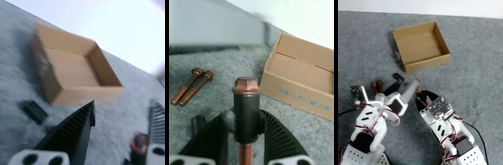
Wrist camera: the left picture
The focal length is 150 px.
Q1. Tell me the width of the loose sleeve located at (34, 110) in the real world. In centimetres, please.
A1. 1.9

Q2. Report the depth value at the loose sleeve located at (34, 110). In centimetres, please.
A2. 21.5

